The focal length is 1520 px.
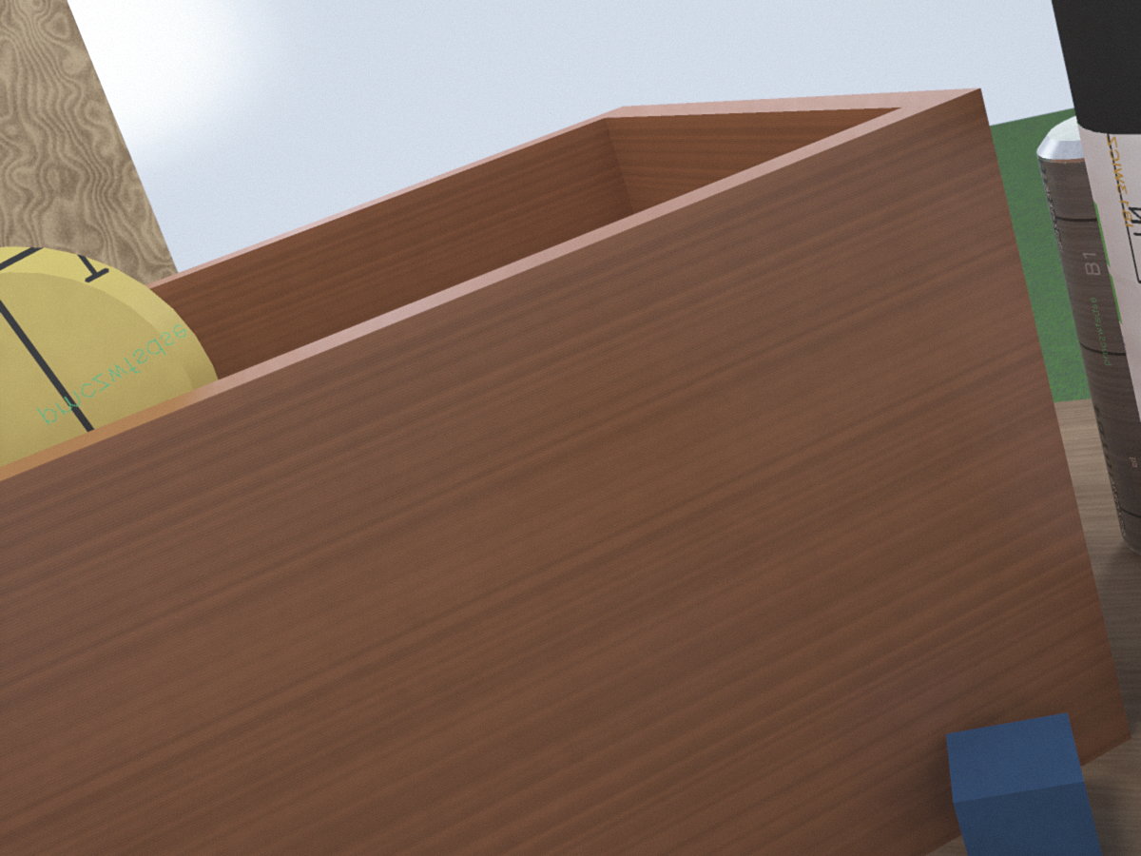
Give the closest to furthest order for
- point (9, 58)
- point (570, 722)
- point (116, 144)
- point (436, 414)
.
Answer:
1. point (436, 414)
2. point (570, 722)
3. point (9, 58)
4. point (116, 144)

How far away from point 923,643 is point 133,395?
188 millimetres

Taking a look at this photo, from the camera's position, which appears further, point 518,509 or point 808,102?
point 808,102

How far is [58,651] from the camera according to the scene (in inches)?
11.18

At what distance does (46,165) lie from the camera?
0.771m

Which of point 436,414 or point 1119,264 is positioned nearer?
point 436,414

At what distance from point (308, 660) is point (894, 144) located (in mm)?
166

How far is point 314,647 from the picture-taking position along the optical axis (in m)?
0.302

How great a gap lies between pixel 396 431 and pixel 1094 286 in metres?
0.230

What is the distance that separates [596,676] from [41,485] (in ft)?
0.398

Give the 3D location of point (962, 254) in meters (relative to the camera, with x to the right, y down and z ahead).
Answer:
(0.088, -0.039, 0.342)

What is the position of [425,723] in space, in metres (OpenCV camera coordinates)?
(-0.030, 0.061, 0.314)

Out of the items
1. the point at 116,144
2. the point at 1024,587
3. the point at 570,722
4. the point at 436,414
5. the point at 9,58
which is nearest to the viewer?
the point at 436,414

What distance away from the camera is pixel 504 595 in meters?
0.315

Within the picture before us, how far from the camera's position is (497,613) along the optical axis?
315 millimetres

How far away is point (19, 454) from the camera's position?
1.017ft

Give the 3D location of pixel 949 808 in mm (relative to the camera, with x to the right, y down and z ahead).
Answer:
(92, 92, 368)

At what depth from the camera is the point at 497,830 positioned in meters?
0.324

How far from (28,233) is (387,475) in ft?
1.720

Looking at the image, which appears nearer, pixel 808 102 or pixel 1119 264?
pixel 1119 264

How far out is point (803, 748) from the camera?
35.0cm

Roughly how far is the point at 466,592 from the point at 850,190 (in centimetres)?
11.9

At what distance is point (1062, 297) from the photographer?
9.689ft
